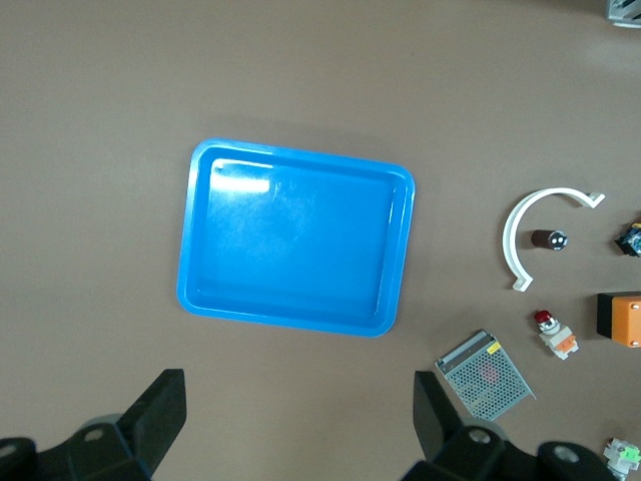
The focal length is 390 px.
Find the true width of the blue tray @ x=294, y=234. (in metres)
0.331 metres
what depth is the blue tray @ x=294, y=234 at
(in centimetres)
60.7 centimetres
